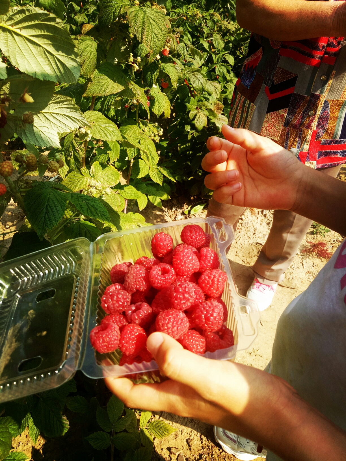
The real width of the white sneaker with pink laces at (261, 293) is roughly 79 millimeters.
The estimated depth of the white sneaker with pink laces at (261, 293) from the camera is 968 millimeters.
